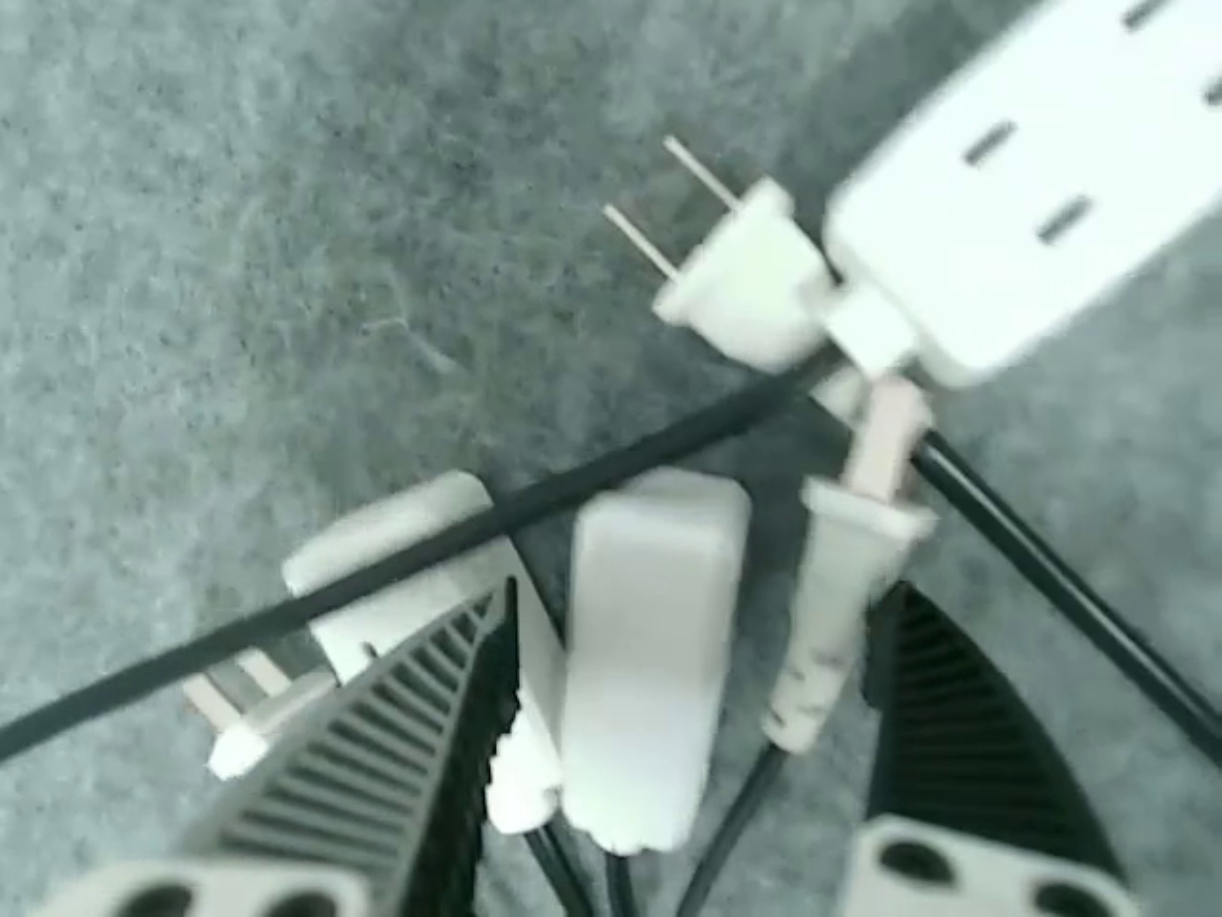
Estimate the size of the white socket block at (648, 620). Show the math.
Actual size ≈ 5.7 cm
Edge pixels: (616, 852), (670, 468)
Size in pixels = √((670 - 616)² + (852 - 468)²) = 388 px
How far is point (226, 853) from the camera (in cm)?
7.7
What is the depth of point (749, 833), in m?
0.15
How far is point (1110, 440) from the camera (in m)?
0.12
